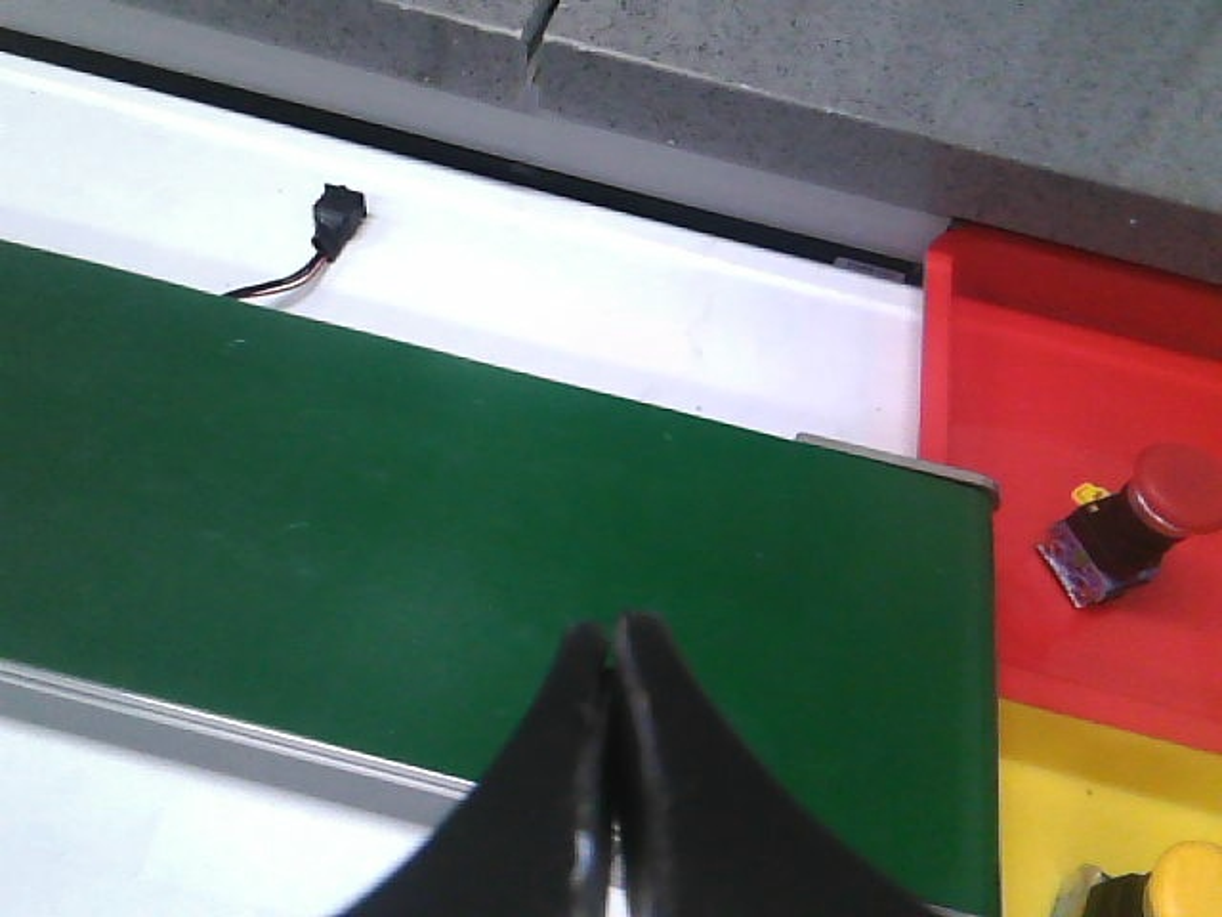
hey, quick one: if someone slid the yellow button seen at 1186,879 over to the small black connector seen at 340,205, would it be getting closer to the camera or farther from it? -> Farther
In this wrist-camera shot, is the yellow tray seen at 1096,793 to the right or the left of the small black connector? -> Right
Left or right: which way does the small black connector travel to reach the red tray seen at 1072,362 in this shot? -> Right
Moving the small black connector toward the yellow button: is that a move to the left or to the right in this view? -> Right
